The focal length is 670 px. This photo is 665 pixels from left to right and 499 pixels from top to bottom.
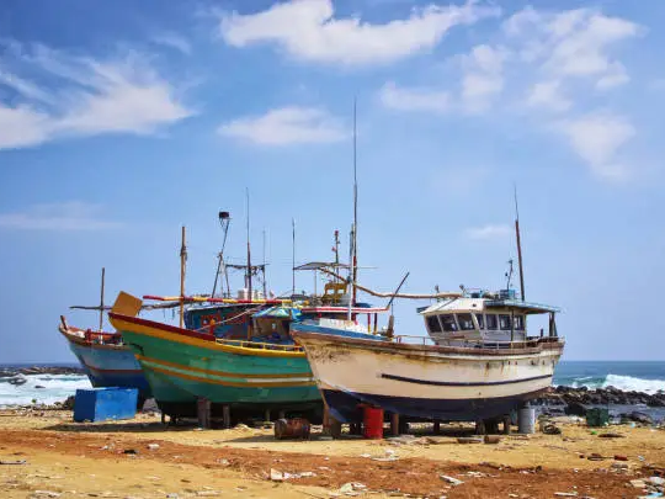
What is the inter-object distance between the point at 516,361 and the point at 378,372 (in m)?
5.24

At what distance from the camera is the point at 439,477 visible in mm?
11030

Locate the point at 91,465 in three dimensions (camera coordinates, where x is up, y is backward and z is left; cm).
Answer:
(-364, -1127, 406)

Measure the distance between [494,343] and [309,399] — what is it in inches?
260

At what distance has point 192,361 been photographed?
20305mm

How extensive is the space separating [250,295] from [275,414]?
16.8 ft

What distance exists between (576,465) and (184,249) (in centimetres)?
1476

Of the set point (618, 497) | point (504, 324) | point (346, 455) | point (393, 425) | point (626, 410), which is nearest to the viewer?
point (618, 497)

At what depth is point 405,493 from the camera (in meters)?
9.76

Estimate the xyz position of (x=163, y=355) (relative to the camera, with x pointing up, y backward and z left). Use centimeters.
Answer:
(-324, -2042, 517)

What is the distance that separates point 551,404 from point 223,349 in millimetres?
30753

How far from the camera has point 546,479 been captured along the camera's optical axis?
11.2m

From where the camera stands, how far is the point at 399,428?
1832cm

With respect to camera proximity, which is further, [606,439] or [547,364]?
[547,364]

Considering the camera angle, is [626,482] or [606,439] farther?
[606,439]

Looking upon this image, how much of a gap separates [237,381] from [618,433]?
1197 cm

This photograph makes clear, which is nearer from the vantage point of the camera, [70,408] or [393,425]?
[393,425]

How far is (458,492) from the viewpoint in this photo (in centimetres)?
987

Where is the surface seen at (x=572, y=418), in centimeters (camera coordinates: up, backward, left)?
(-749, -2989, -1062)

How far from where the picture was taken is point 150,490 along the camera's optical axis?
9.15 meters

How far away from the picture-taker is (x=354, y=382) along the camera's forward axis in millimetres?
17335

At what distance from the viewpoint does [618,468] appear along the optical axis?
12490mm

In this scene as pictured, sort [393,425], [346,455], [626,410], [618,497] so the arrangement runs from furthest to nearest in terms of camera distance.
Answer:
[626,410] > [393,425] > [346,455] > [618,497]
